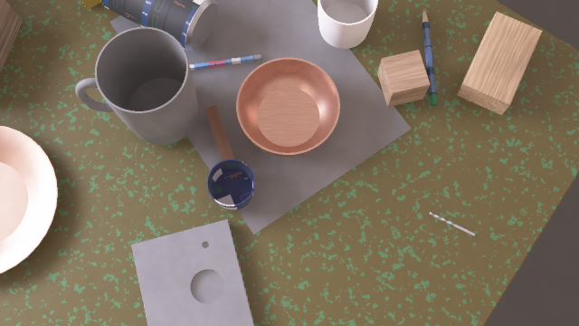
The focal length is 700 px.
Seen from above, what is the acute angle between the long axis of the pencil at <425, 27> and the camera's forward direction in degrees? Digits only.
1
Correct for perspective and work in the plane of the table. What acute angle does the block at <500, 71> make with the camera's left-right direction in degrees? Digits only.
64
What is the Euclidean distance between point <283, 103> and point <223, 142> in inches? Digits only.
3.4
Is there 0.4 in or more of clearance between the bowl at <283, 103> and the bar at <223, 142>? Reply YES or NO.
YES.
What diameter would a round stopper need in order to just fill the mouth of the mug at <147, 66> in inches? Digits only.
3.5
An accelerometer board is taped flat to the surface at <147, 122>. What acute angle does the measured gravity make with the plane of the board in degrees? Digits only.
2
